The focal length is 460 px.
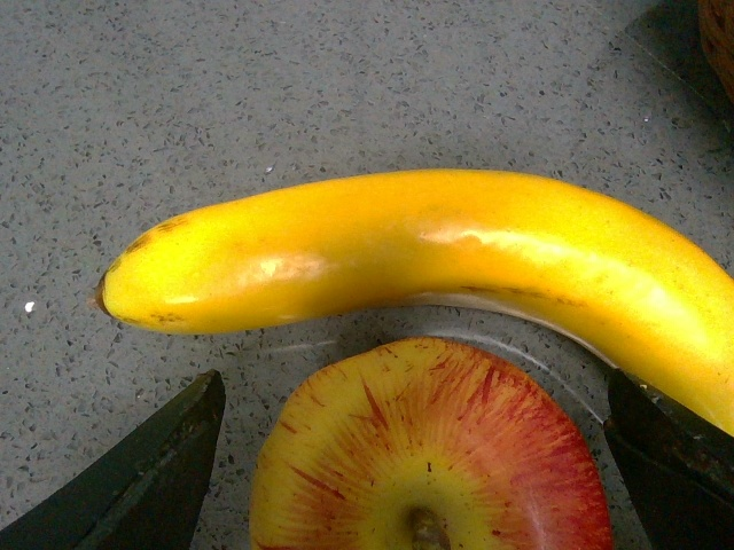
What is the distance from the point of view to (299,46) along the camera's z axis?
0.186 meters

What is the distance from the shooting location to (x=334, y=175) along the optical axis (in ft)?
0.537

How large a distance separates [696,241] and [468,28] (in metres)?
0.120

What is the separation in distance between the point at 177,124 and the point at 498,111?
0.400 ft

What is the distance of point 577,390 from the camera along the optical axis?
0.136 metres

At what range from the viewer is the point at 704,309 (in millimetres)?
109

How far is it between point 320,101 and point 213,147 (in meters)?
0.044

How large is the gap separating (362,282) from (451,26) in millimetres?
134

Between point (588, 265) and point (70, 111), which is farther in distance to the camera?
point (70, 111)

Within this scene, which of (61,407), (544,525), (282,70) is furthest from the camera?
(282,70)

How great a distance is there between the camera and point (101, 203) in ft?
0.529

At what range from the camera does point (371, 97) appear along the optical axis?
0.176 m

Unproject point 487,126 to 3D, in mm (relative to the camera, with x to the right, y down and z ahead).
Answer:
(45, -58, 170)

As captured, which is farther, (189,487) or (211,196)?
(211,196)

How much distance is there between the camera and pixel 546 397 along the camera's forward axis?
82 mm

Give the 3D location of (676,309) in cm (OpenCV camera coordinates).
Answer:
(7.4, 0.7, 10.8)

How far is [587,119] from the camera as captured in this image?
6.72 inches

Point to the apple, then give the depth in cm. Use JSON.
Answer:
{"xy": [430, 460], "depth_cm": 7.4}
